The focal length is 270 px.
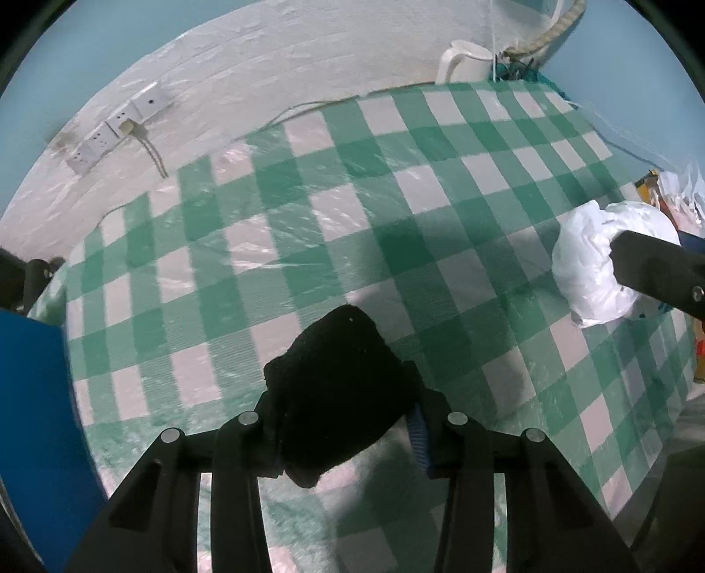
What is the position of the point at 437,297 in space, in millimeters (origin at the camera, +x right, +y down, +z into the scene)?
(52, 0, 157)

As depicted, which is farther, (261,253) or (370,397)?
(261,253)

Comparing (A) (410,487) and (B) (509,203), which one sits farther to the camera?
(B) (509,203)

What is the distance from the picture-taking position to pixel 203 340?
0.15 m

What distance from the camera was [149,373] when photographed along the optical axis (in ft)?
0.45

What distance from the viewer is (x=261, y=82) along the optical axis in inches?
19.54

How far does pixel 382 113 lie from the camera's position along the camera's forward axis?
0.18m

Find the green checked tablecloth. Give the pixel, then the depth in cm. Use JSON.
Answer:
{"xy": [308, 211], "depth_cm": 16.7}

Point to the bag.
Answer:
(591, 264)

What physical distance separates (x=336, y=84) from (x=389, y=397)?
808 millimetres

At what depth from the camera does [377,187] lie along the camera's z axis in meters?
0.17

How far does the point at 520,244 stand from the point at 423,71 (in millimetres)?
820

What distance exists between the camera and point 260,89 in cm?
51.4

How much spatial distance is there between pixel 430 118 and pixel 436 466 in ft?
0.76

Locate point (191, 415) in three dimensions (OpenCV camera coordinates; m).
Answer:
(-0.098, 0.073, 0.134)

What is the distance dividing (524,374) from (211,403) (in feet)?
0.63

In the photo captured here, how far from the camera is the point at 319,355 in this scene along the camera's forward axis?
94 millimetres

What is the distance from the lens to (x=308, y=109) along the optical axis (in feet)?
2.11
